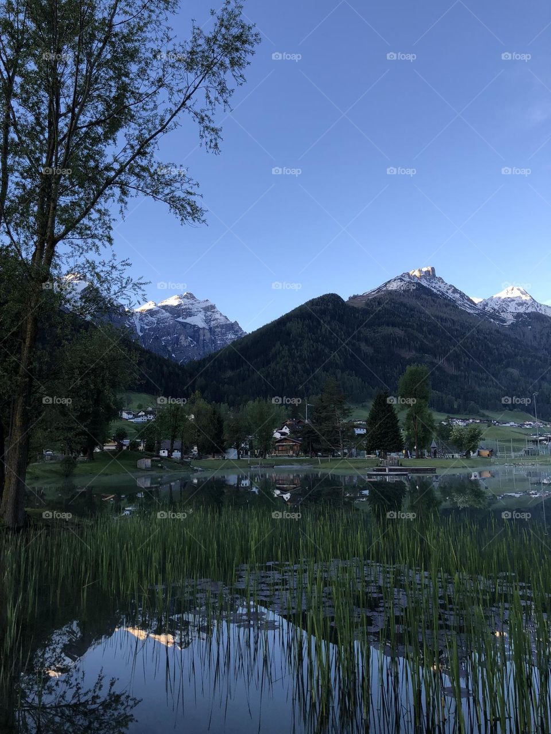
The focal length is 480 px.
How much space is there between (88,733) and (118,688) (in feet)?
3.44

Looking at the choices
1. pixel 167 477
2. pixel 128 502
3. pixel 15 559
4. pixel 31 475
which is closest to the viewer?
pixel 15 559

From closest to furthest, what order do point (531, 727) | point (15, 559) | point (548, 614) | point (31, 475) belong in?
point (531, 727) < point (548, 614) < point (15, 559) < point (31, 475)

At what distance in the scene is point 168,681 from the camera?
652 centimetres

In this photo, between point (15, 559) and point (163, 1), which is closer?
point (15, 559)

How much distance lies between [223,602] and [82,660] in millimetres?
2840

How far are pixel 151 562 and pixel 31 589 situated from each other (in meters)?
2.90

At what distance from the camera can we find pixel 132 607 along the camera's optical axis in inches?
366

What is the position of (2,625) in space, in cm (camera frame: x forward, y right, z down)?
(820, -467, 444)

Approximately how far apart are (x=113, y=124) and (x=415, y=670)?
21913mm

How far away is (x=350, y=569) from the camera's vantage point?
9680 millimetres

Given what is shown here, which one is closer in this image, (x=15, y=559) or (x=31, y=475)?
(x=15, y=559)

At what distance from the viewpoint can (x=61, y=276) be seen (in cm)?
1853

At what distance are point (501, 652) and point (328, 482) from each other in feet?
158

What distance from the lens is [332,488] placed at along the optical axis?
44.7 meters

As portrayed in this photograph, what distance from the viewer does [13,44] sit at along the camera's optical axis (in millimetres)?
18688

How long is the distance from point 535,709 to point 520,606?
1.40 metres

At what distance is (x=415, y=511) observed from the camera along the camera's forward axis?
23.3 metres

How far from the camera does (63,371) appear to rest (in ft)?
62.7

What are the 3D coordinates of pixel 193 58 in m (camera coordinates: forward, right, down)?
(20.55, -3.53, -13.25)

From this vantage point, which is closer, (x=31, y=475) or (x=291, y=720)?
(x=291, y=720)

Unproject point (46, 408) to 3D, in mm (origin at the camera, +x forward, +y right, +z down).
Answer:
(19344, -9255, 1656)

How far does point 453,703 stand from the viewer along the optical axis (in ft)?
18.6
